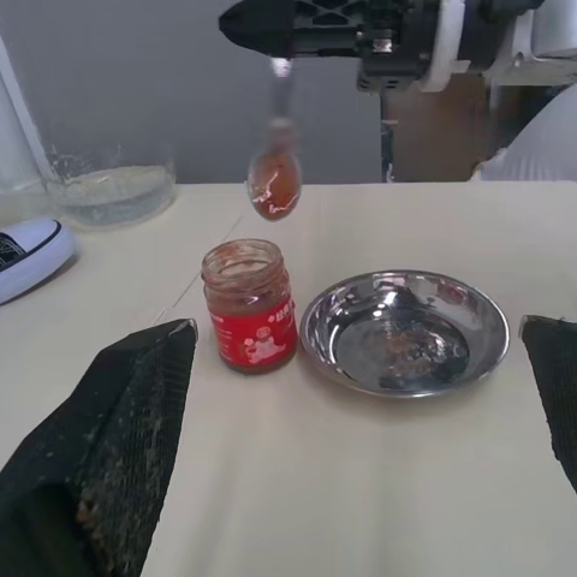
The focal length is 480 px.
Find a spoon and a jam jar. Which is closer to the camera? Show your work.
Spoon: pixel (274, 185), depth ≈ 23.6 cm
Jam jar: pixel (247, 291), depth ≈ 29.9 cm
Comparison: 23.6 < 29.9
Answer: spoon
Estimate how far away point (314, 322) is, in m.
0.341
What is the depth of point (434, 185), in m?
0.611
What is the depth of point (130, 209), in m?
0.577
